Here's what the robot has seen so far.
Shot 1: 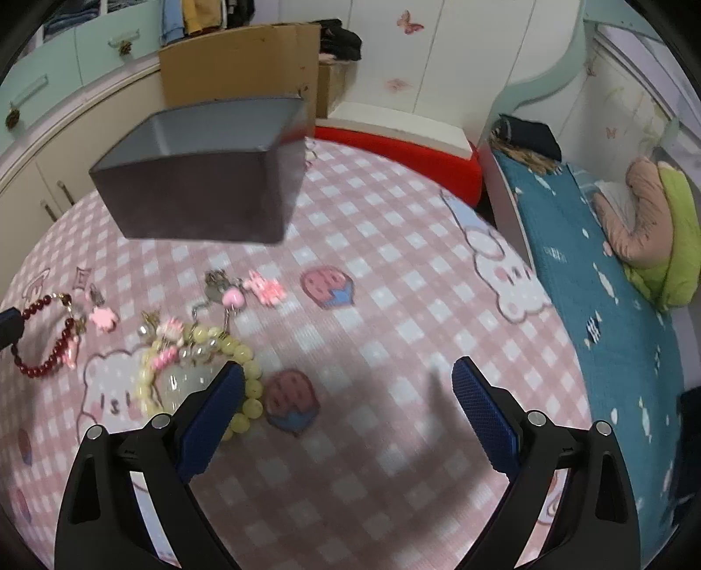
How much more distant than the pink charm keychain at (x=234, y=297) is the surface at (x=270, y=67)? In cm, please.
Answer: I'd say 36.4cm.
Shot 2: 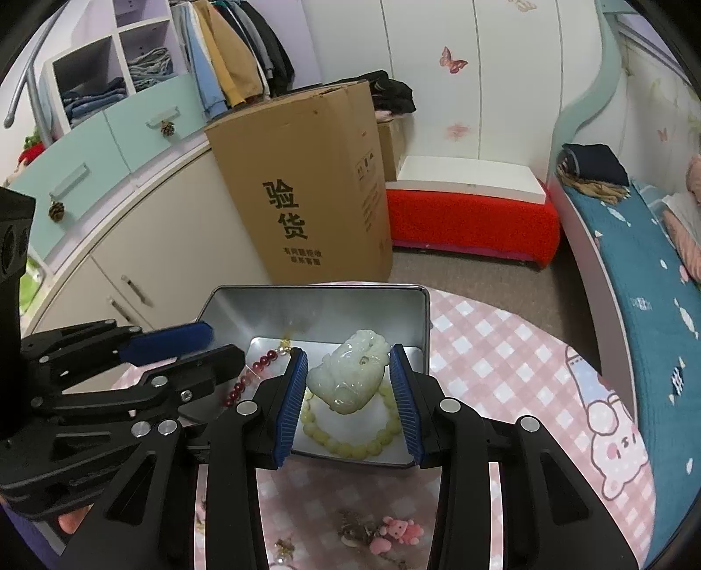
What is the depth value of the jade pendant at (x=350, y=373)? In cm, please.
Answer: I'd say 12.1cm.
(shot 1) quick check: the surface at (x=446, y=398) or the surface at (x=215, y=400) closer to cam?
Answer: The surface at (x=215, y=400) is nearer.
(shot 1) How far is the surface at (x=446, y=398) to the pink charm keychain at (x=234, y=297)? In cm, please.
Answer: Close to 12.6cm.
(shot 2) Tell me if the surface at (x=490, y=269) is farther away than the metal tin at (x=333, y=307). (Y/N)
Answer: Y
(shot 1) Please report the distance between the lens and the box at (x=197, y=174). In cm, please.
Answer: 12.0cm, roughly.
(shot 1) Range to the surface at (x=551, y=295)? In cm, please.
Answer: Its depth is about 55.1cm.
